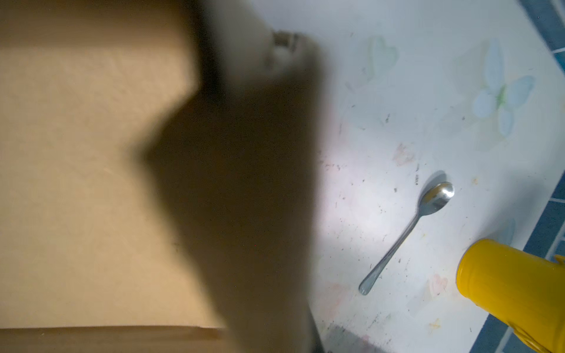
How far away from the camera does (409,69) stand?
0.215m

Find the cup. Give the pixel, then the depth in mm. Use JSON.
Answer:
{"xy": [514, 293], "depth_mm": 238}

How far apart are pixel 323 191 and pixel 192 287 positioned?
0.505ft

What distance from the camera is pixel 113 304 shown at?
0.168 meters

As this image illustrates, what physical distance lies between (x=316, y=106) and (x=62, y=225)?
22.4cm

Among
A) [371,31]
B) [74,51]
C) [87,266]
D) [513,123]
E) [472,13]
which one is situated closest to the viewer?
[74,51]

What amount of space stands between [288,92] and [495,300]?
1.146ft

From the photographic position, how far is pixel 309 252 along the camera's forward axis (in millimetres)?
218

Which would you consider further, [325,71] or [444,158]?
[444,158]

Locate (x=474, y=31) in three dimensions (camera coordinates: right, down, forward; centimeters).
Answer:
(21.6, -16.7, 23.1)

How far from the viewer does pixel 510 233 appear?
318 mm

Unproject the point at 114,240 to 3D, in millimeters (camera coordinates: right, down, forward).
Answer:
(-139, 42, 159)

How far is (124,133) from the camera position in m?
0.147

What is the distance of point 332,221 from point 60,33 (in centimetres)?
25.1

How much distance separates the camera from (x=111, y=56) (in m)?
0.137

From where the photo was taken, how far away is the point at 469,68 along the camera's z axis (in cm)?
23.8

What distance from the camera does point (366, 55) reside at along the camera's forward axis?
0.652 ft

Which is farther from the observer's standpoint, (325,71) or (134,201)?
(325,71)

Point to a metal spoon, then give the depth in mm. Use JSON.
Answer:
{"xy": [435, 199], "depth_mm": 243}
